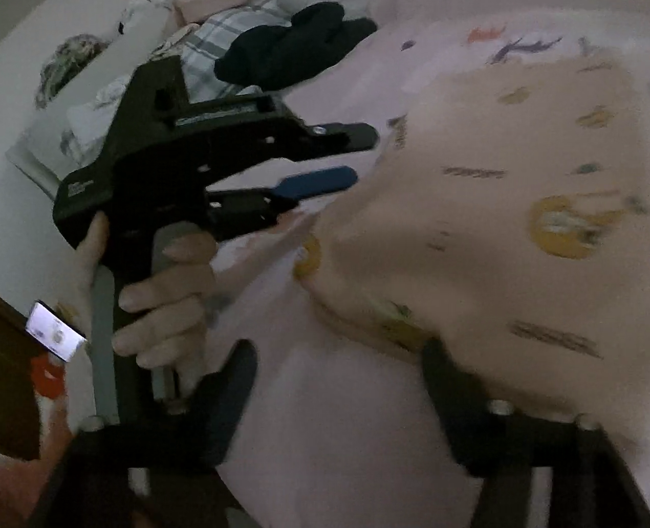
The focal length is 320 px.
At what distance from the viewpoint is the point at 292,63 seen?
49.7 cm

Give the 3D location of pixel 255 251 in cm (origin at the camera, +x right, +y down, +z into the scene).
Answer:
(-5.2, -0.9, 23.1)

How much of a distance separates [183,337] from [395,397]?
0.09 metres

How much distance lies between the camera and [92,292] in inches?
4.63

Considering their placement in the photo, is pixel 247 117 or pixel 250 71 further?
pixel 250 71

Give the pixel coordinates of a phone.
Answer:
(56, 330)

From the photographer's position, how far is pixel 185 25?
0.64 m

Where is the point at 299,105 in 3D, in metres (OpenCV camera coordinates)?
(-0.039, -0.227, 0.411)

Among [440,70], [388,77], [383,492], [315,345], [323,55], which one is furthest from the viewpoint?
[323,55]

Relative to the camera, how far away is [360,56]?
442mm

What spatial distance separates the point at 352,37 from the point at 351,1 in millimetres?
233

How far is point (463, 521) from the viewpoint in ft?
0.24

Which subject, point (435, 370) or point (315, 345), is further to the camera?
point (315, 345)

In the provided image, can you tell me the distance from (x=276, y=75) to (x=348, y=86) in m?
0.24

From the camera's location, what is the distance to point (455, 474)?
0.09 meters

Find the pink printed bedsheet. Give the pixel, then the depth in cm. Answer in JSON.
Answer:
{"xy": [352, 443], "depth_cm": 11.3}

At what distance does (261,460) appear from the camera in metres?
0.13

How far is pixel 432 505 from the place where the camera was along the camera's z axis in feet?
0.28

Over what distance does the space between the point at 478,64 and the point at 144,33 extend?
1009 mm
